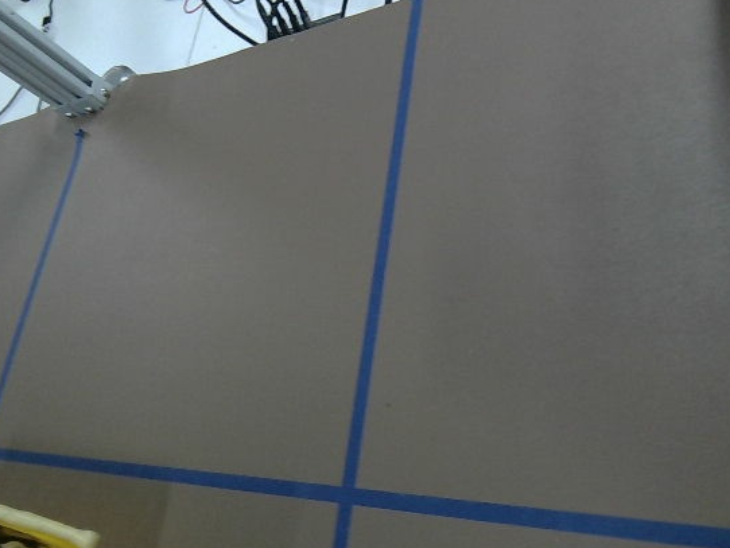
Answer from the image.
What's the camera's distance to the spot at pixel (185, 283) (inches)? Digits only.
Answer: 20.8
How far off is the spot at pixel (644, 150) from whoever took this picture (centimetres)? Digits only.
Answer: 38.9
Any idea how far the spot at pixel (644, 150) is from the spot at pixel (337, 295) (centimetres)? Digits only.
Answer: 22.3
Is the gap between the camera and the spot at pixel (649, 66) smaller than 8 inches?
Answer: No.
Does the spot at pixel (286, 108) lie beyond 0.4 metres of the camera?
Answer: Yes.
